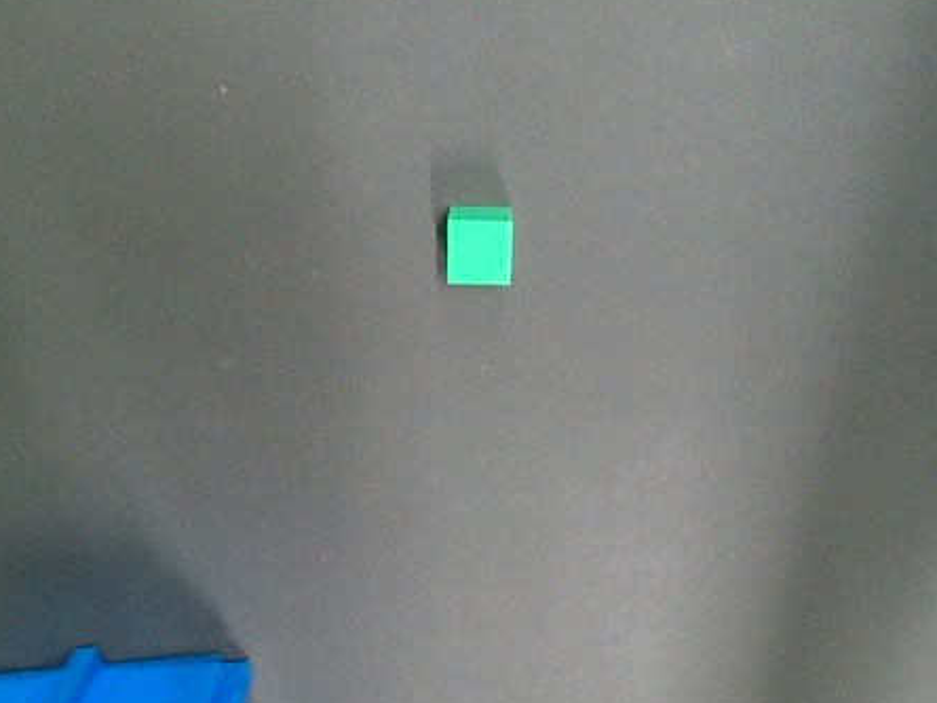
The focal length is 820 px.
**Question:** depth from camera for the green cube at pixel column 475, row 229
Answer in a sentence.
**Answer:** The distance between the lens and the green cube at pixel column 475, row 229 is 17.2 in.

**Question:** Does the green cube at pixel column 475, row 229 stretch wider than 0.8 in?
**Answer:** Yes

